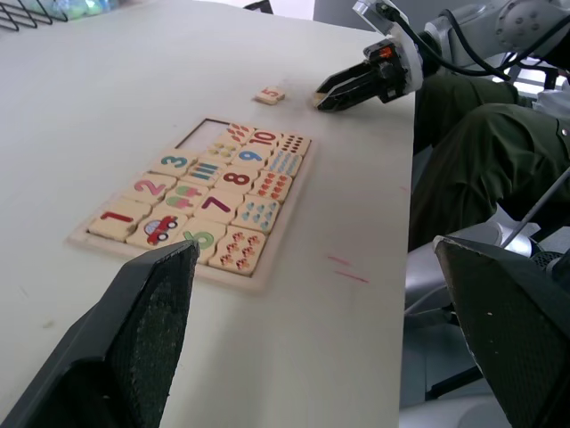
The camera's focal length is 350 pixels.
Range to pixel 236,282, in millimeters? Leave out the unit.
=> 208
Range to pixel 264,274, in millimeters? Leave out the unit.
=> 215
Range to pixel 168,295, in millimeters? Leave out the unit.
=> 79
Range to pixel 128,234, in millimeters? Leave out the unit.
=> 222
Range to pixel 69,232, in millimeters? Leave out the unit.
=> 223
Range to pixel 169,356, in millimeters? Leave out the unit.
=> 79
